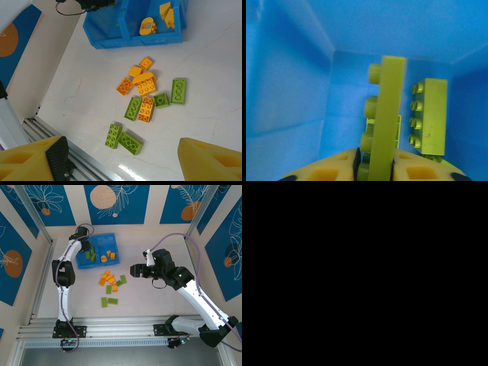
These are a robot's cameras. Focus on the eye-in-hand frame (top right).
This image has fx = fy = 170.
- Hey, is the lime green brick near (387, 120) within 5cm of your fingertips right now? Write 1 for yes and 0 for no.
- 1
